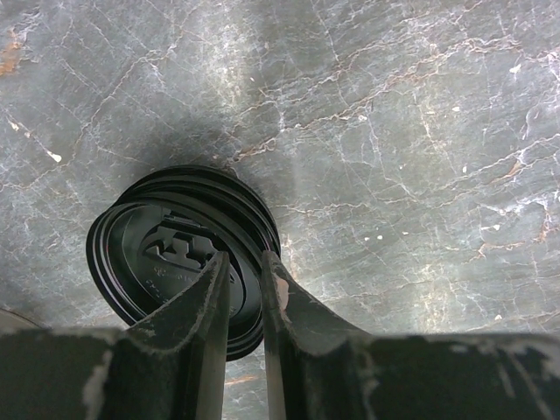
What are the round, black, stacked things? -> Plastic cup lids
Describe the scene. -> A small stack of black plastic cup lids rests on a grey, stone-like surface with pale and brownish veins. Two dark gripper fingers reach in from the bottom edge, partly covering the stack.
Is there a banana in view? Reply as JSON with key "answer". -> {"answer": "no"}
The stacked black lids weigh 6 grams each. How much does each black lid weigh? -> 6 grams
How much farther off is point [286, 247] than point [389, 103] (cm)? -> 4.9
